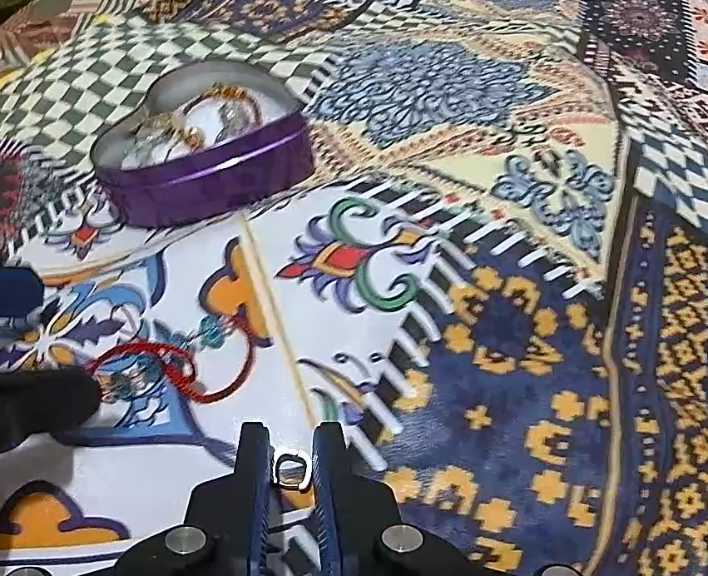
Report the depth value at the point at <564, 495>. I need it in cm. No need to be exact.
Approx. 11 centimetres
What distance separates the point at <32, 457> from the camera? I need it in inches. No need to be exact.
Approx. 4 inches
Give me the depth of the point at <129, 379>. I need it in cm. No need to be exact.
Approx. 13 centimetres
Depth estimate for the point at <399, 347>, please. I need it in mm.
Approx. 140 millimetres
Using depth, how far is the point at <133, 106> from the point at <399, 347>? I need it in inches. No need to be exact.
Approx. 10 inches
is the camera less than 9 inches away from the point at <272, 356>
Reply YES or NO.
YES
